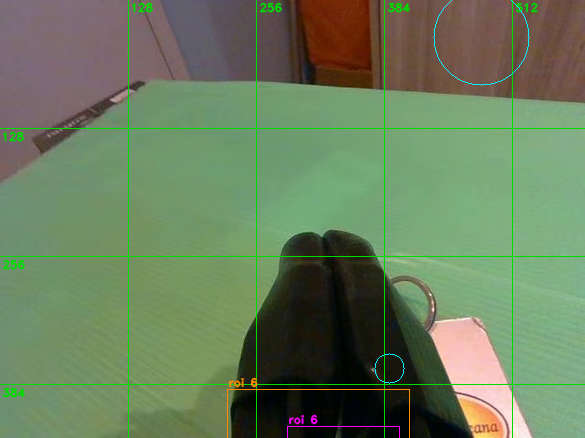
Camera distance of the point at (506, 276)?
~168 mm
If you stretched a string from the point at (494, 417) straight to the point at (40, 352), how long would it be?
~208 mm
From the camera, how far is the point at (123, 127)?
~376 mm
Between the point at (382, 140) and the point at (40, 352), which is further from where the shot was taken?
the point at (382, 140)
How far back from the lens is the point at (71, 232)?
~263 mm
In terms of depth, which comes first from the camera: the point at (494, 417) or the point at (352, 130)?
the point at (494, 417)
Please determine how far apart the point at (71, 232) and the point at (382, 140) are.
~228 mm
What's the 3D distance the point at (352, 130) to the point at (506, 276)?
~153 mm
